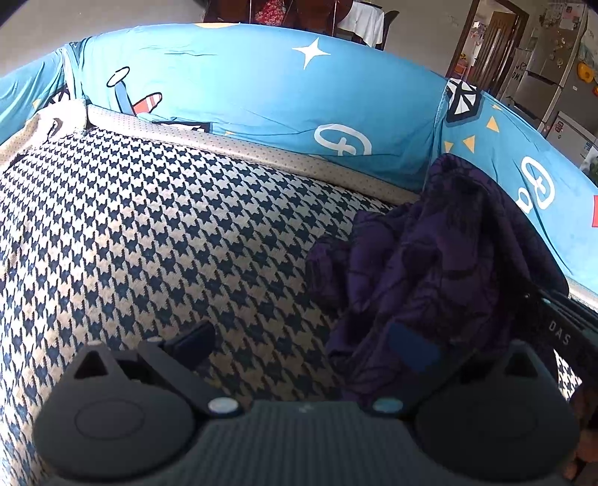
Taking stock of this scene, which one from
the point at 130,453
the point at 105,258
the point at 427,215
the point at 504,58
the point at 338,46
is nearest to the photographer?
the point at 130,453

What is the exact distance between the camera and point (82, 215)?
9.30 inches

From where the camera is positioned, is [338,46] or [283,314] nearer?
[283,314]

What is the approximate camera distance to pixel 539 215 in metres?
0.303

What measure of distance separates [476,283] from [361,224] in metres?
0.109

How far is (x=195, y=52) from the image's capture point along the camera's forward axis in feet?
0.999

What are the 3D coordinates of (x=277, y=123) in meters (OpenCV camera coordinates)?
(-0.036, -0.181, 0.342)

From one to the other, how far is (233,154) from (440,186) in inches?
10.29

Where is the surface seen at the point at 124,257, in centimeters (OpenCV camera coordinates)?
(-16.9, -0.1, 22.2)

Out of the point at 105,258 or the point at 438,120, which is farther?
the point at 438,120

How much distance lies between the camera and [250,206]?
0.287 m

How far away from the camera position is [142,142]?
13.11 inches

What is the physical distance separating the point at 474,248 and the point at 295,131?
0.275m

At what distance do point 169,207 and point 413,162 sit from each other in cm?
29.6

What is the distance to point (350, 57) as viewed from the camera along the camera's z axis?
0.281 meters

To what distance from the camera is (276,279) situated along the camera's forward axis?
0.788 ft

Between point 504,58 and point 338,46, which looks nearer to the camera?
point 338,46

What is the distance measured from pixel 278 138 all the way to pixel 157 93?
0.746 ft

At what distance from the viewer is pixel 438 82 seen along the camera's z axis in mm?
273

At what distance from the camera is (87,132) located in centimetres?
33.3

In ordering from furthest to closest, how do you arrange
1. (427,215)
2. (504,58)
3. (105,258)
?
(504,58) → (105,258) → (427,215)

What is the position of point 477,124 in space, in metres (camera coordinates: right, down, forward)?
(0.222, -0.172, 0.278)

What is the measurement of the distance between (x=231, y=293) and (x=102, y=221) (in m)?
0.170
